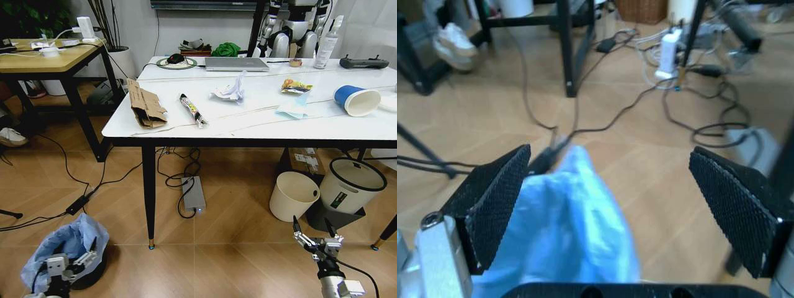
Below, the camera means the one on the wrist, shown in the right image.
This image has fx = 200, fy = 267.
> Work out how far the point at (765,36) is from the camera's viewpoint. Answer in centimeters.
About 137.9 centimeters.
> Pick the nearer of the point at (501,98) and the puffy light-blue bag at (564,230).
The puffy light-blue bag at (564,230).
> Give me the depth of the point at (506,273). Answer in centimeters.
About 37.0 centimeters.
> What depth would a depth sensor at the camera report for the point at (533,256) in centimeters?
About 38.4 centimeters.
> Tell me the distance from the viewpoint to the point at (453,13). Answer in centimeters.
About 108.9 centimeters.
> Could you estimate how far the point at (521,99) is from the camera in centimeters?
About 105.6 centimeters.
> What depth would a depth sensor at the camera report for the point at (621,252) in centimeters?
About 24.8 centimeters.
